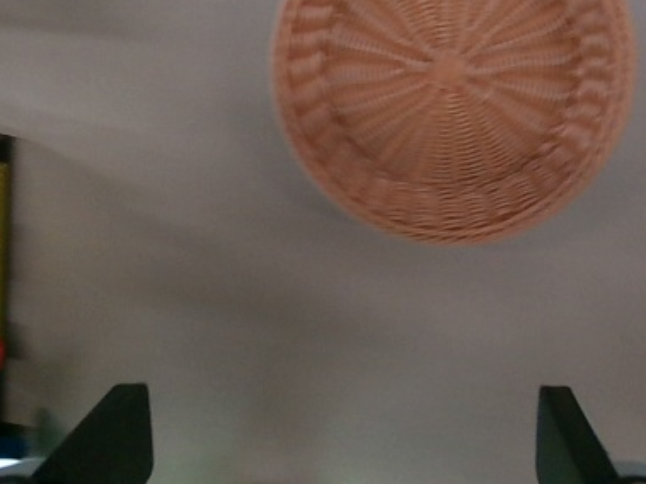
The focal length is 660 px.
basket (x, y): (455, 82)
